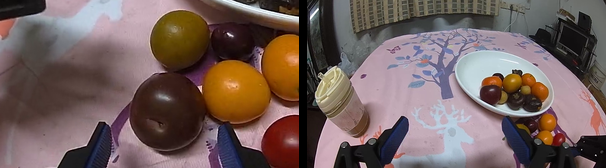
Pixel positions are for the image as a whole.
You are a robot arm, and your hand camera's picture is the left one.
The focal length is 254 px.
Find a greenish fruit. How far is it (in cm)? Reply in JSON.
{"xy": [179, 39], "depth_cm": 15.2}
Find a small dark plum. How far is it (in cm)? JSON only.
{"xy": [232, 41], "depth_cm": 15.2}
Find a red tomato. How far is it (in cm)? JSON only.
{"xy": [290, 141], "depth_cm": 10.7}
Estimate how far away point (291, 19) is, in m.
0.14
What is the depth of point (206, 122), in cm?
14.7
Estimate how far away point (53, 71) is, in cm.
19.3
